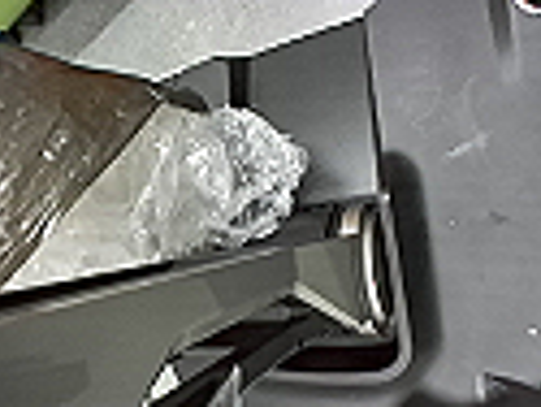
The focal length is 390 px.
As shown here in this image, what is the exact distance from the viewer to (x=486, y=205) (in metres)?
0.351

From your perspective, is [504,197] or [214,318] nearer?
[214,318]

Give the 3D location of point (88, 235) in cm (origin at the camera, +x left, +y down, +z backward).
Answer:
(12.4, 2.2, -28.3)

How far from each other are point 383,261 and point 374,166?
138 millimetres

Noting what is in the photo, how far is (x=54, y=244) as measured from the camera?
274 mm

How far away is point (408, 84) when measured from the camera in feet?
1.319

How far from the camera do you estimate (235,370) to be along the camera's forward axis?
123 mm

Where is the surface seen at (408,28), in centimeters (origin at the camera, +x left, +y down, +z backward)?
(-15.0, -19.0, -41.0)

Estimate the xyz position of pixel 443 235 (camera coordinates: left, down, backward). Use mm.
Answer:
(-166, 31, -361)

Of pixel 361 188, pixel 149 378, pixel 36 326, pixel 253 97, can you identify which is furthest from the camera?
pixel 253 97

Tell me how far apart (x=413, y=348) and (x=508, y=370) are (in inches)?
3.19

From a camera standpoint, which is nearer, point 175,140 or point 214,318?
point 214,318

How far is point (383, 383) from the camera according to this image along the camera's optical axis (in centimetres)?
36.3

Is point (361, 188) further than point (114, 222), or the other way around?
point (361, 188)

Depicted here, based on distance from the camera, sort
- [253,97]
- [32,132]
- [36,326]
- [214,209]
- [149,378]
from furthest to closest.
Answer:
[253,97] > [214,209] > [32,132] > [149,378] > [36,326]

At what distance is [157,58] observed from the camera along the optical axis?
3.225 feet

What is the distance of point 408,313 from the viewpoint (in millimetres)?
359

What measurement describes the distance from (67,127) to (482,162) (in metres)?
0.351

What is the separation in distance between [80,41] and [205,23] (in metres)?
0.440

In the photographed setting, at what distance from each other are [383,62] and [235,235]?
24.8 cm

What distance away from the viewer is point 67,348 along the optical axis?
0.135 meters

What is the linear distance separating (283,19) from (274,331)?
2.342ft

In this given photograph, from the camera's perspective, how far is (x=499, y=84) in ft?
1.183
